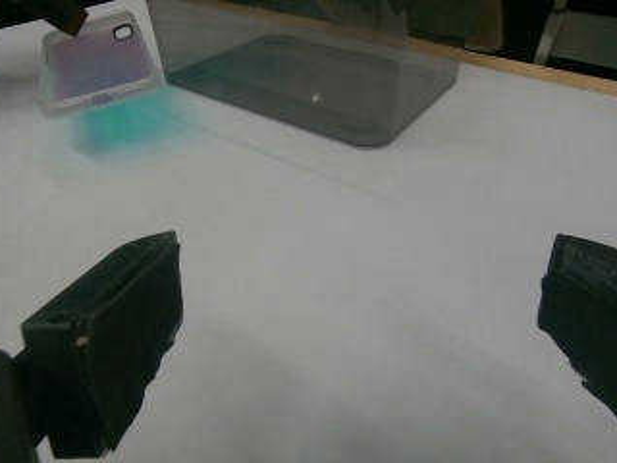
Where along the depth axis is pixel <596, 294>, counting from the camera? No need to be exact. 3 inches
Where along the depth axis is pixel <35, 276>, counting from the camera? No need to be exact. 8 inches
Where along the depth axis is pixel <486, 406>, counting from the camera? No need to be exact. 6 inches
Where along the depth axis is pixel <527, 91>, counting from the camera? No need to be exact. 14 inches
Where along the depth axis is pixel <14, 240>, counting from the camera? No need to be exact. 9 inches
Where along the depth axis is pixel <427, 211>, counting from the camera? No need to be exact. 9 inches
